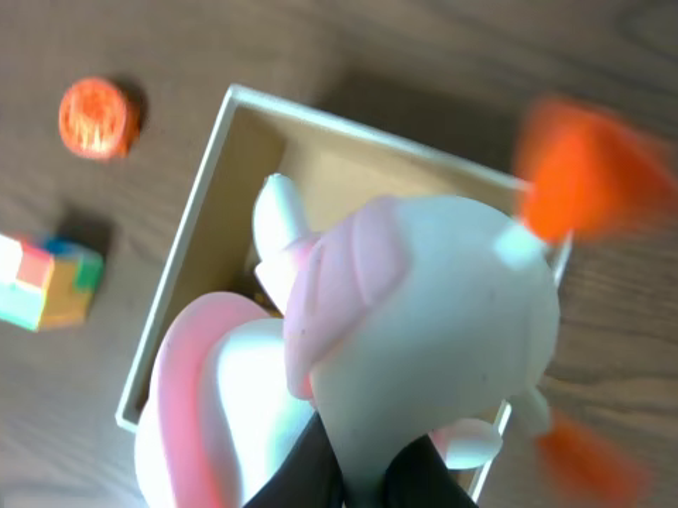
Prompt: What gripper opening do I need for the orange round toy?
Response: The orange round toy: about 0.054 meters.

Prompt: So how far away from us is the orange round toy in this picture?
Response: The orange round toy sits about 0.331 meters away.

